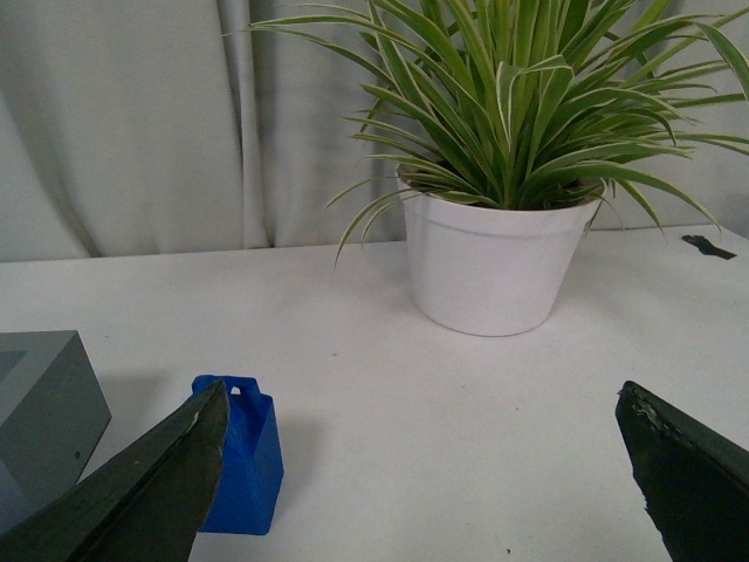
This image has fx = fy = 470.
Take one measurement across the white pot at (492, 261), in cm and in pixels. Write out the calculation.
Actual size: about 14.3 cm
Edges: (407, 257), (566, 269)
Size in pixels = sqrt((566 - 407)^2 + (269 - 257)^2) = 159 px
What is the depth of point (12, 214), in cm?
52.1
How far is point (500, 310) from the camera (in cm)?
41.0
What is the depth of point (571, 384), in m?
0.377
